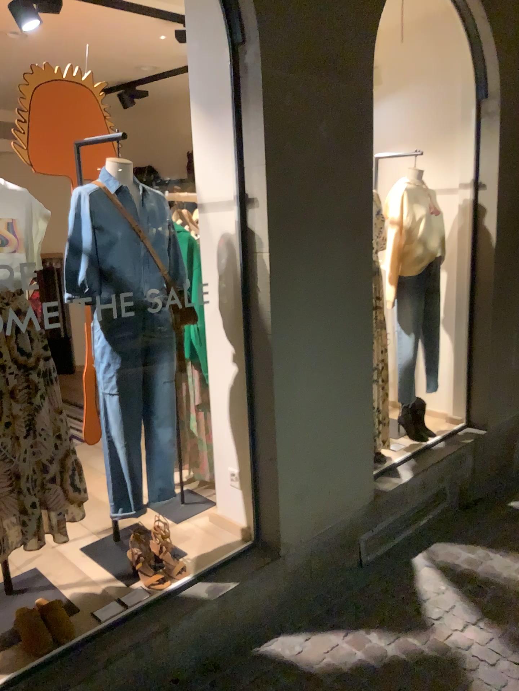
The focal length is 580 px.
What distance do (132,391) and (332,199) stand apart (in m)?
1.14

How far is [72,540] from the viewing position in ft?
8.55

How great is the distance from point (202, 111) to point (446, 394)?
2522 millimetres

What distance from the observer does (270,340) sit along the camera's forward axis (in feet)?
7.54

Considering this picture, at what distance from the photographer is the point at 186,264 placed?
2.38m

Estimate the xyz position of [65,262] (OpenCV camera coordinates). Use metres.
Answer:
(-0.67, -0.27, 2.02)

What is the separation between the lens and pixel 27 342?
1.82 meters

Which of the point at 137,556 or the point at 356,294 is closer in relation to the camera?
the point at 137,556

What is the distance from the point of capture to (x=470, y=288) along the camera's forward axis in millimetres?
3635

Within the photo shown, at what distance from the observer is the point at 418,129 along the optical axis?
3.79 meters

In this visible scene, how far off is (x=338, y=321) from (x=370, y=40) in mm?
1221

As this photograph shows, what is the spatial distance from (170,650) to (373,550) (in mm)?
1261

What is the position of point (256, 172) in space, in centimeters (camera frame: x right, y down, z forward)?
(-1, -62, 216)

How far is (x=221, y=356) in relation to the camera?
2.50 metres

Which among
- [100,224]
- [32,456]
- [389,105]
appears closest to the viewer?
[32,456]

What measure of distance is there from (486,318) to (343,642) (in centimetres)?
216

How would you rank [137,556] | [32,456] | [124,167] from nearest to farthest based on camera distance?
[32,456], [124,167], [137,556]

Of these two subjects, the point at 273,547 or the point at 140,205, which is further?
the point at 273,547

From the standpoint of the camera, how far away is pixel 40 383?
1.88 m

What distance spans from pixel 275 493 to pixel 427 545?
123cm

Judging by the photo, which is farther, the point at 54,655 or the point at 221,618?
the point at 221,618

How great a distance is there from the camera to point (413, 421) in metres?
3.72

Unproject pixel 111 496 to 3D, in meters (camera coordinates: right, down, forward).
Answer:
(-0.58, 0.63, 2.29)
